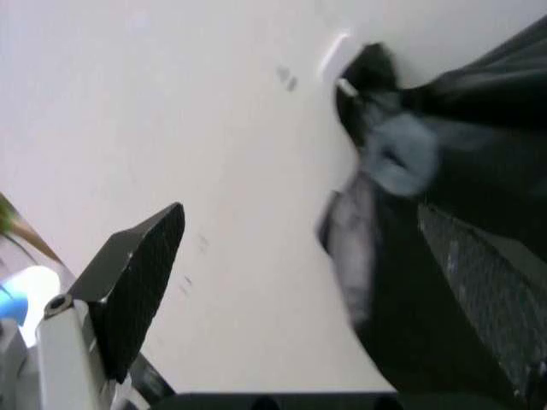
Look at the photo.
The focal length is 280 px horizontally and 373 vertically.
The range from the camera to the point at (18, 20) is 20.0 in.
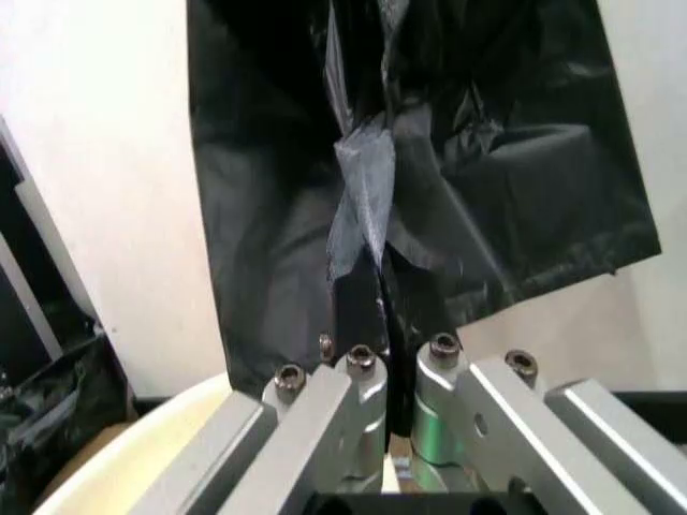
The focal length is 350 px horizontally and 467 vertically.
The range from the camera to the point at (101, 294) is 28.6 in.
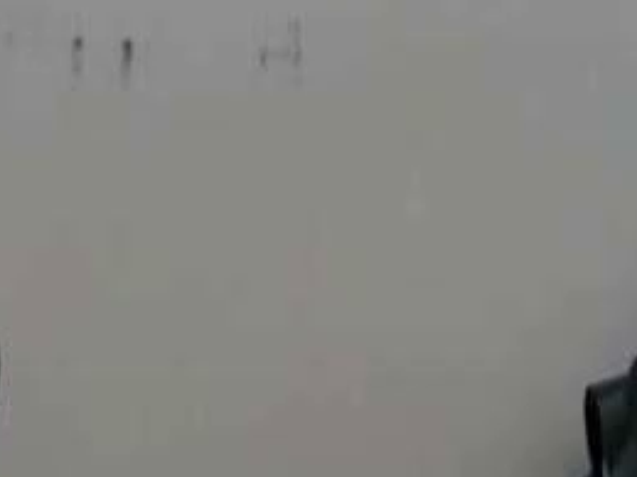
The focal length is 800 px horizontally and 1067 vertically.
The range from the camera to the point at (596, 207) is 19.8 in.
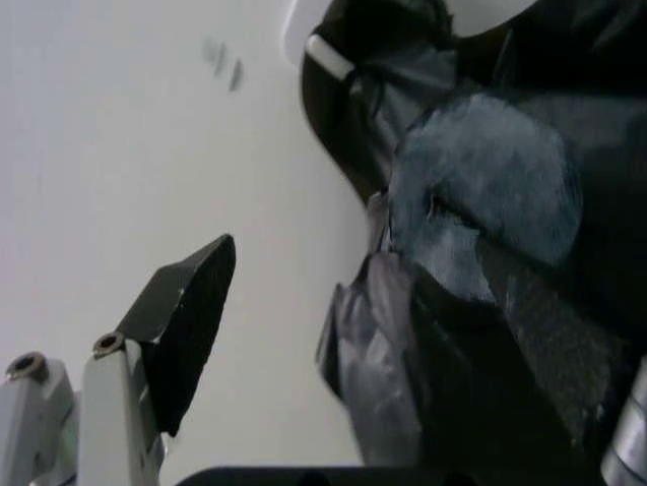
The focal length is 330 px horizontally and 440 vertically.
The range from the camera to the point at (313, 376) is 10.3 in.
